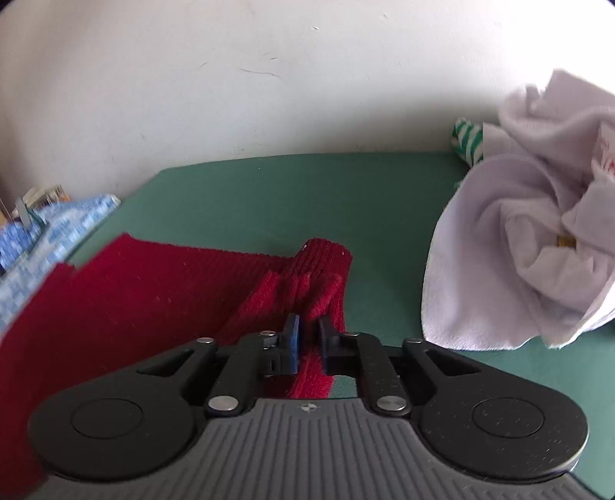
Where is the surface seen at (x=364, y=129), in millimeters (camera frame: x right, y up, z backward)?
(76, 164, -352)

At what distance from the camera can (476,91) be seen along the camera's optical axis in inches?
10.39

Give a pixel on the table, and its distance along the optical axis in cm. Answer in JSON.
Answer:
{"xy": [288, 192], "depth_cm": 28.7}

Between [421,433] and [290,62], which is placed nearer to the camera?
[421,433]

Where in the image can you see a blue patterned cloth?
(57, 223)

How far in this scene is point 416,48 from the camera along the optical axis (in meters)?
0.26

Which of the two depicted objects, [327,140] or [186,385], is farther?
[327,140]

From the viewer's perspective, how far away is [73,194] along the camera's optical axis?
67.8cm

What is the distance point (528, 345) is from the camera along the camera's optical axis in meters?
0.12

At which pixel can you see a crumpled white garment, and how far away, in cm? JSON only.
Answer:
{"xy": [519, 261], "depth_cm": 13.8}

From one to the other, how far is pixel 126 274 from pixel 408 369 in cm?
22.4

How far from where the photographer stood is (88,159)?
55.2 cm

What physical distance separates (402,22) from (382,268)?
11.31 inches

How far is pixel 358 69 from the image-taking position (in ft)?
0.98

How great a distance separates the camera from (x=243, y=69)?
33.6 cm

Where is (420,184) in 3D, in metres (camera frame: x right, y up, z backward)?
(0.109, 0.067, -0.258)

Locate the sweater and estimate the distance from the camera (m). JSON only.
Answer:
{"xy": [115, 292], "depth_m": 0.190}

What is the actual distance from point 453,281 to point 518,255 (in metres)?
0.05

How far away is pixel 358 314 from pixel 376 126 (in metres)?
0.28

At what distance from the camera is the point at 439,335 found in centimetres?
13.7

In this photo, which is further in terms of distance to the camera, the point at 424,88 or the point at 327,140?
the point at 327,140
